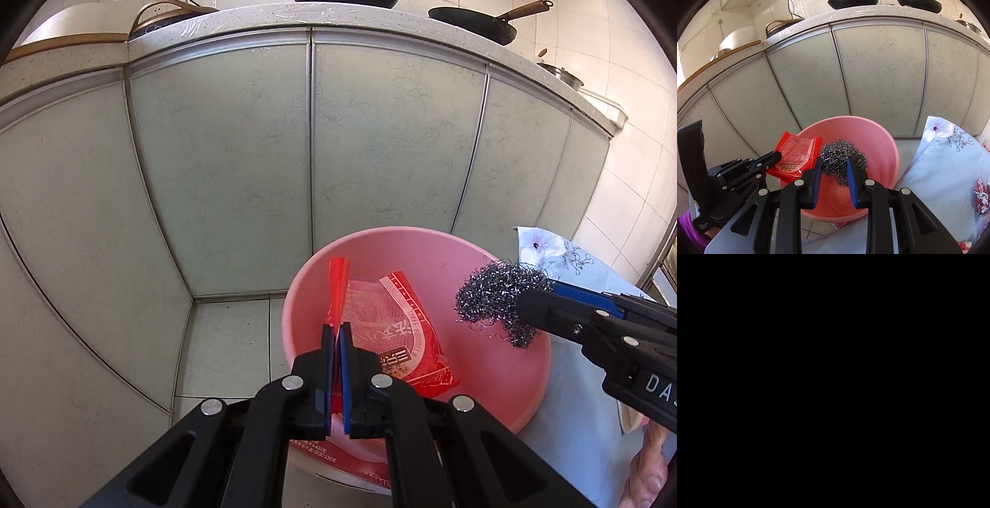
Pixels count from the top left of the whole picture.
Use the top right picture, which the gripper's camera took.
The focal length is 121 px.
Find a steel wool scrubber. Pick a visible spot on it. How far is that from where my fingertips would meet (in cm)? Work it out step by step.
Where the fingertips would meet: pixel (834, 162), depth ~ 12.9 cm
Steel wool scrubber: pixel (839, 152), depth ~ 14.4 cm
Forward = object depth - fingertip depth = 14.4 - 12.9 = 1.5 cm
Right of the fingertips ~ 0.5 cm
Down from the fingertips ~ -0.8 cm
Distance = sqrt(forward**2 + right**2 + down**2) = sqrt(1.5**2 + 0.5**2 + (-0.8)**2) = 1.8 cm
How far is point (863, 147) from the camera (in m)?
0.296
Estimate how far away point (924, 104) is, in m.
0.492
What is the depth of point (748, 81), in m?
0.431
